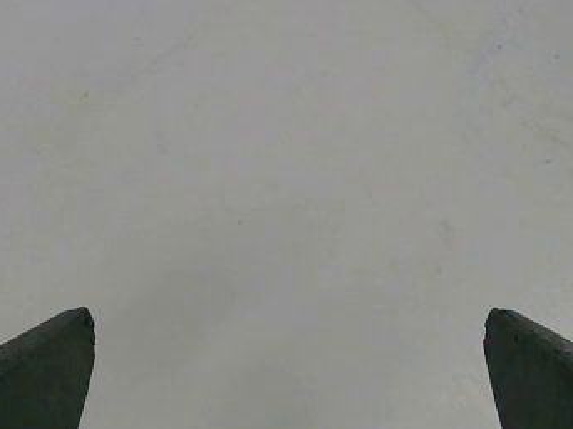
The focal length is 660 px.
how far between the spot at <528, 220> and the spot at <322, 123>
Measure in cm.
A straight line from the spot at <528, 220> to the spot at <322, 123> would be 13.3 centimetres long.
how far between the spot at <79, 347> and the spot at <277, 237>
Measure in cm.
A straight line from the spot at <79, 347> to the spot at <277, 237> would be 24.5 centimetres long.
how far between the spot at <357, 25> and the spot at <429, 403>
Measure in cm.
A straight line from the spot at <357, 25> to the spot at <429, 403> would be 23.6 centimetres long.
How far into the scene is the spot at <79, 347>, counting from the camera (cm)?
From where the picture was taken, the spot at <79, 347> is about 14.0 centimetres away.
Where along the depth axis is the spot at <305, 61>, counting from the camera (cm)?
Seen from the camera, the spot at <305, 61> lies at a depth of 42.2 centimetres.
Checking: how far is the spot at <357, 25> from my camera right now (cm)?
The camera sees the spot at <357, 25> at a depth of 42.1 centimetres.
